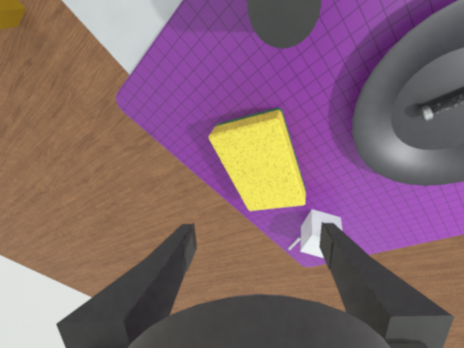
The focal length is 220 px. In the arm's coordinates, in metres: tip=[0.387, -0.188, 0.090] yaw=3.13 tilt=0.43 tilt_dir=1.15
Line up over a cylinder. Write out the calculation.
Cylinder: pixel (284, 2)
Spot straight below the gripper: (278, 138)
Offset right in the image: about 0.001 m
Offset up in the image: about 0.101 m
Image right, in the arm's axes = (cos(yaw), sin(yaw)) = (cos(3.13), sin(3.13)) = (-1.000, 0.012)
Image up, in the arm's axes = (-sin(yaw), cos(yaw)) = (-0.012, -1.000)
Move = offset right * image right + offset up * image up = 0.001 * (-1.000, 0.012) + 0.101 * (-0.012, -1.000) = (-0.002, -0.101) m
Goal = tip + move = (0.387, -0.188) + (-0.002, -0.101) = (0.385, -0.289) m
Distance to move = sqrt((-0.002)^2 + (-0.101)^2) = 0.101 m
Lined up to begin with (within 0.02 m)? 0.101 >= 0.02, so no
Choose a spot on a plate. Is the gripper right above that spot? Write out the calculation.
Plate: pixel (450, 68)
Spot straight below the gripper: (278, 138)
Offset right in the image: about 0.125 m
Offset up in the image: about 0.061 m
Image right, in the arm's axes = (cos(yaw), sin(yaw)) = (cos(3.13), sin(3.13)) = (-1.000, 0.012)
Image up, in the arm's axes = (-sin(yaw), cos(yaw)) = (-0.012, -1.000)
Move = offset right * image right + offset up * image up = 0.125 * (-1.000, 0.012) + 0.061 * (-0.012, -1.000) = (-0.126, -0.059) m
Goal = tip + move = (0.387, -0.188) + (-0.126, -0.059) = (0.261, -0.247) m
Distance to move = sqrt((-0.126)^2 + (-0.059)^2) = 0.139 m
Lined up (within 0.02 m)? 0.139 >= 0.02, so no
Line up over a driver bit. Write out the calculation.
Driver bit: pixel (296, 241)
Spot straight below the gripper: (278, 138)
Offset right in the image: about 0.037 m
Offset up in the image: about -0.199 m
Image right, in the arm's axes = (cos(yaw), sin(yaw)) = (cos(3.13), sin(3.13)) = (-1.000, 0.012)
Image up, in the arm's axes = (-sin(yaw), cos(yaw)) = (-0.012, -1.000)
Move = offset right * image right + offset up * image up = 0.037 * (-1.000, 0.012) + (-0.199) * (-0.012, -1.000) = (-0.035, 0.199) m
Goal = tip + move = (0.387, -0.188) + (-0.035, 0.199) = (0.352, 0.011) m
Distance to move = sqrt((-0.035)^2 + 0.199^2) = 0.202 m
Lined up to begin with (within 0.02 m)? 0.202 >= 0.02, so no
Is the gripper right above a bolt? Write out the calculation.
Bolt: pixel (454, 101)
Spot straight below the gripper: (278, 138)
Offset right in the image: about 0.137 m
Offset up in the image: about 0.041 m
Image right, in the arm's axes = (cos(yaw), sin(yaw)) = (cos(3.13), sin(3.13)) = (-1.000, 0.012)
Image up, in the arm's axes = (-sin(yaw), cos(yaw)) = (-0.012, -1.000)
Move = offset right * image right + offset up * image up = 0.137 * (-1.000, 0.012) + 0.041 * (-0.012, -1.000) = (-0.137, -0.039) m
Goal = tip + move = (0.387, -0.188) + (-0.137, -0.039) = (0.250, -0.227) m
Distance to move = sqrt((-0.137)^2 + (-0.039)^2) = 0.142 m
Lined up (within 0.02 m)? 0.142 >= 0.02, so no
